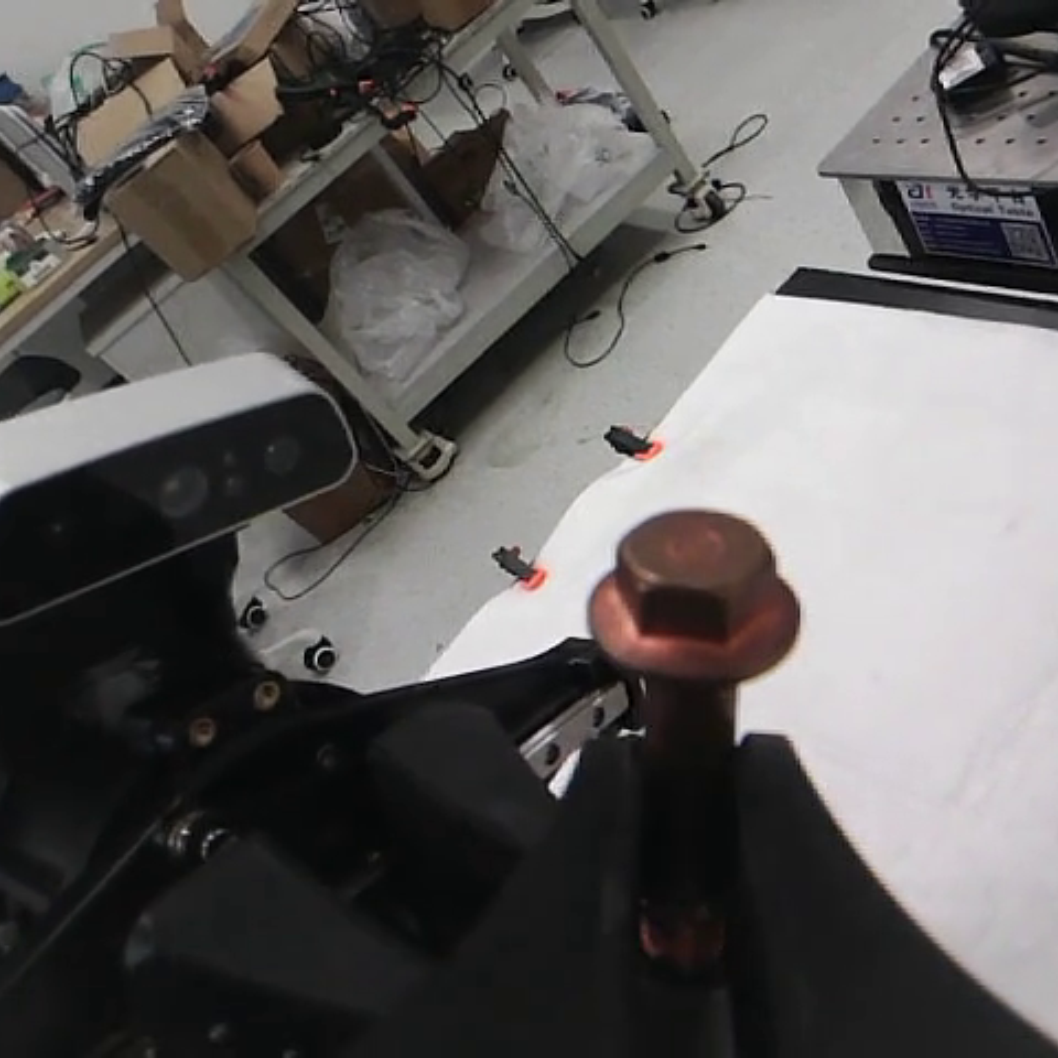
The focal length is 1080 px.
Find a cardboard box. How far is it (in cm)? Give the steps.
Position in the image: (245, 109)
Opposite edges: (230, 85), (264, 132)
Span in pixels = √((264 - 230)² + (132 - 85)²) = 58 px
Physical span ≈ 13.1 cm
Depth = focal length × physical span / span in pixels = 1080 × 13.1 / 58 = 243.9 cm
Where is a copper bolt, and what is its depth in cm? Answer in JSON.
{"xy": [697, 616], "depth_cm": 9.2}
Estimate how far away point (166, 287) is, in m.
2.767
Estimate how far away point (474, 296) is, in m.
2.713
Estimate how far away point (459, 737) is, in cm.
15.7
